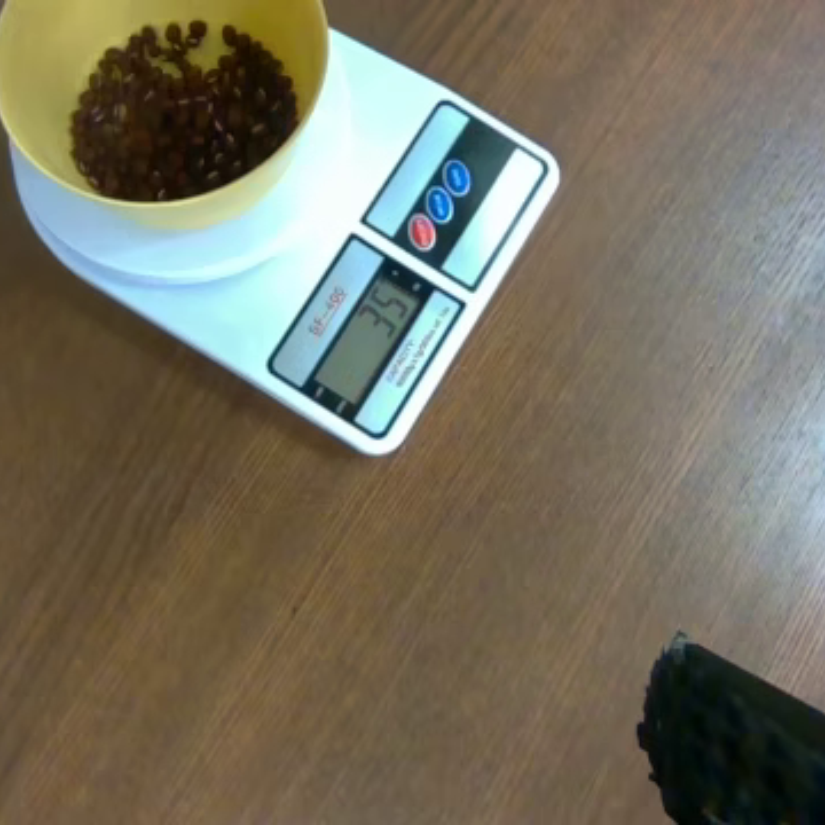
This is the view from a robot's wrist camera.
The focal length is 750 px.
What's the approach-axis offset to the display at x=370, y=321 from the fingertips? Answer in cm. Approx. 21.9 cm.
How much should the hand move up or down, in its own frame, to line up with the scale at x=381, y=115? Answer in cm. Up 4.7 cm.
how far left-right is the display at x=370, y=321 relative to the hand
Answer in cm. Right 2.2 cm.
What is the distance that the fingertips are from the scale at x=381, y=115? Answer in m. Approx. 0.277 m.
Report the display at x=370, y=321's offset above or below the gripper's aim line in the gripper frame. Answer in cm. Down 2.8 cm.
